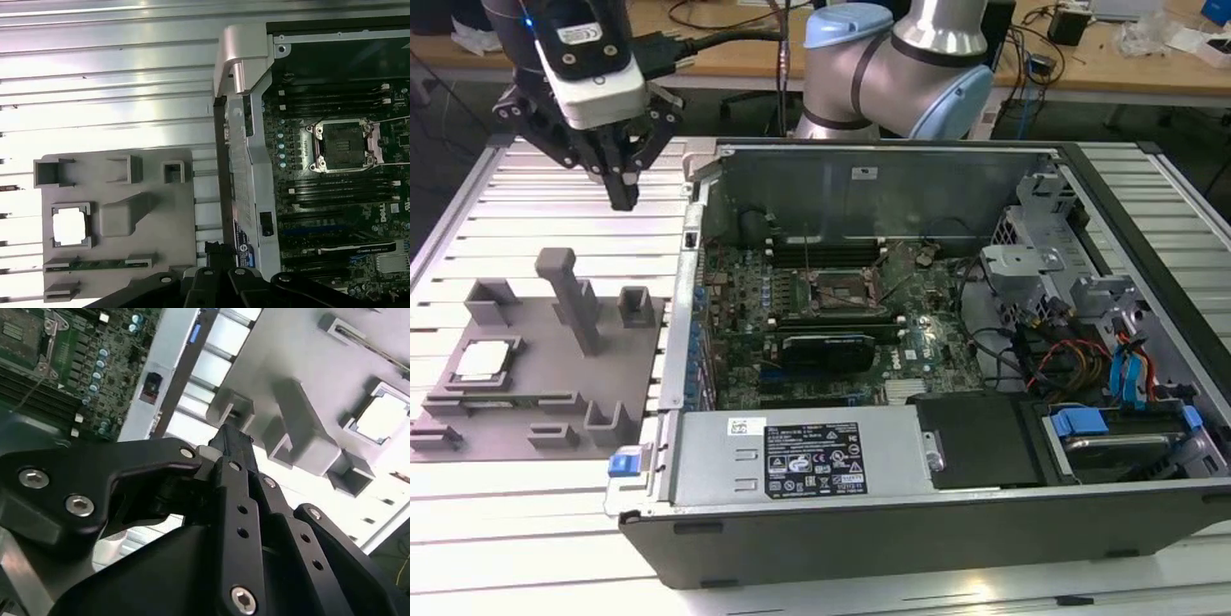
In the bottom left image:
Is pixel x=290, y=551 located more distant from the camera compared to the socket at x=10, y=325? No
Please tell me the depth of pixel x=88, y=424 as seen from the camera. 37.1 centimeters
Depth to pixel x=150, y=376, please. 18.7 centimeters
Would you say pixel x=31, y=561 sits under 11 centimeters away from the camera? Yes
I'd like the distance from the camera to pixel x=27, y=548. 6.8 centimeters
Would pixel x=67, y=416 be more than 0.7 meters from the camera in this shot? No
